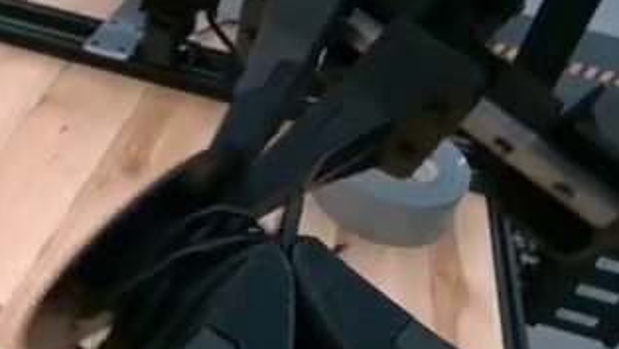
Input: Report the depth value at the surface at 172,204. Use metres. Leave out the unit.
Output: 0.156
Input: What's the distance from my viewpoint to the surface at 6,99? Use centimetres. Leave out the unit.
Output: 61.0
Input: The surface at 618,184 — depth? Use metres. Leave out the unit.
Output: 0.177
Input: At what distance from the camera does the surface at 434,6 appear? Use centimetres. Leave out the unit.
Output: 17.9
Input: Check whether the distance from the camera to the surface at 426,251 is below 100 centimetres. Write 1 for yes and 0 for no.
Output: 1
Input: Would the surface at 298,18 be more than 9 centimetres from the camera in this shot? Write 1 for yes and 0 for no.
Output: 1
